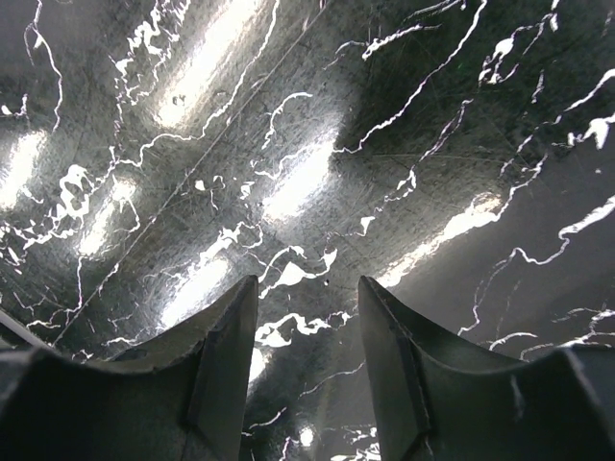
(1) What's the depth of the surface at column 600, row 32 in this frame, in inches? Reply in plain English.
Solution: The camera sees the surface at column 600, row 32 at a depth of 5.9 inches.
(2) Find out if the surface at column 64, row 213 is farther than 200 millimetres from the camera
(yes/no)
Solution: Yes
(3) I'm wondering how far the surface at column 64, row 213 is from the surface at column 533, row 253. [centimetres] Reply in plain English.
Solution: The estimated distance from the surface at column 64, row 213 to the surface at column 533, row 253 is 30.6 centimetres.
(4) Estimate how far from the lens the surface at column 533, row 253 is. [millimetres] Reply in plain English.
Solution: The surface at column 533, row 253 has a depth from the camera of 200 millimetres.
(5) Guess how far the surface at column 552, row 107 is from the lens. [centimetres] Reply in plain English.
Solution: Looking through the camera, the surface at column 552, row 107 is about 16.6 centimetres away.
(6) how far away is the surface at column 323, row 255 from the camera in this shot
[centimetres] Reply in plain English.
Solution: From the viewpoint of this photo, the surface at column 323, row 255 is 23.2 centimetres away.
